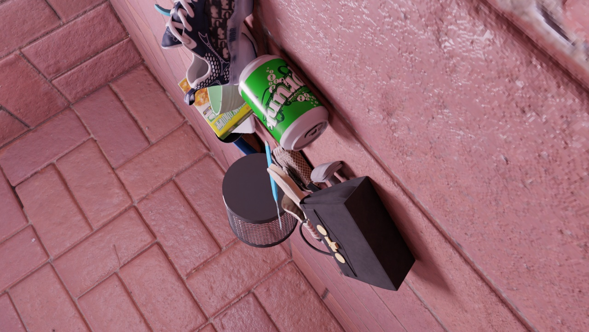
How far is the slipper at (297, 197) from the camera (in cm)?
99.6
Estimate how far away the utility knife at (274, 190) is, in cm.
102.4
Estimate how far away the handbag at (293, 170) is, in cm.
99.2
